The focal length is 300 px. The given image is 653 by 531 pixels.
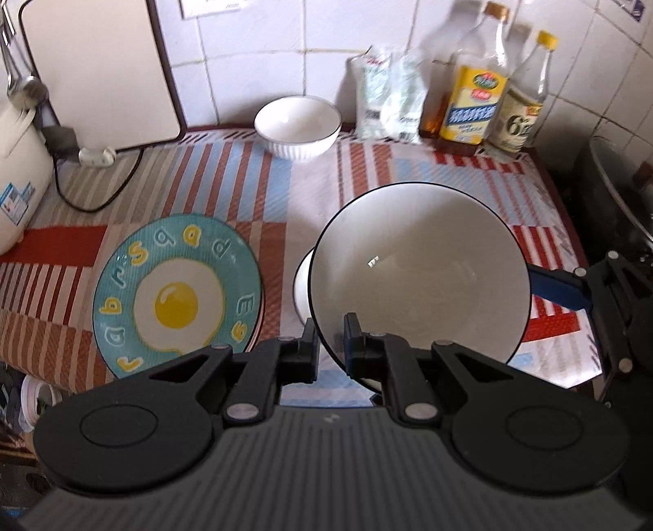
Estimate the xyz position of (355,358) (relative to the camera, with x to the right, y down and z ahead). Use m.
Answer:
(0.008, 0.034, 0.092)

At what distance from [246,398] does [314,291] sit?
0.263ft

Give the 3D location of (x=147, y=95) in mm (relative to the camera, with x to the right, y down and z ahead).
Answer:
(-276, -238, 358)

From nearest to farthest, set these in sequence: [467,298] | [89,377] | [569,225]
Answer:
1. [467,298]
2. [89,377]
3. [569,225]

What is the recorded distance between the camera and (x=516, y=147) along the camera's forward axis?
41.6cm

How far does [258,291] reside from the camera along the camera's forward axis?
0.897 feet

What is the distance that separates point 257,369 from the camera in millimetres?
79

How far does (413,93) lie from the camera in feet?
1.301

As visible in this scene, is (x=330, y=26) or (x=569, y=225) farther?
(x=569, y=225)

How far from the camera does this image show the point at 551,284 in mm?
131

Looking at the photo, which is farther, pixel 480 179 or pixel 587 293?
pixel 480 179

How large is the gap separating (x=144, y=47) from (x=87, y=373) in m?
0.434

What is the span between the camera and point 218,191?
391 millimetres

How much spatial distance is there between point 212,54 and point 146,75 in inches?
4.08

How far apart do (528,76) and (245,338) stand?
0.506 meters

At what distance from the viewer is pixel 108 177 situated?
40.5 cm

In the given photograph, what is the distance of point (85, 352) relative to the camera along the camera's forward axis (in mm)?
272

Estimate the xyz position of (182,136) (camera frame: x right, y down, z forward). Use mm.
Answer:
(-239, -188, 430)

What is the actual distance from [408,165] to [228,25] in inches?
13.12

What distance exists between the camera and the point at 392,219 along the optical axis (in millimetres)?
165

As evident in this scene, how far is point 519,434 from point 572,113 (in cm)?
64.0

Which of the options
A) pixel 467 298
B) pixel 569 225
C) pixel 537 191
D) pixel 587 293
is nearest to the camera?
pixel 587 293
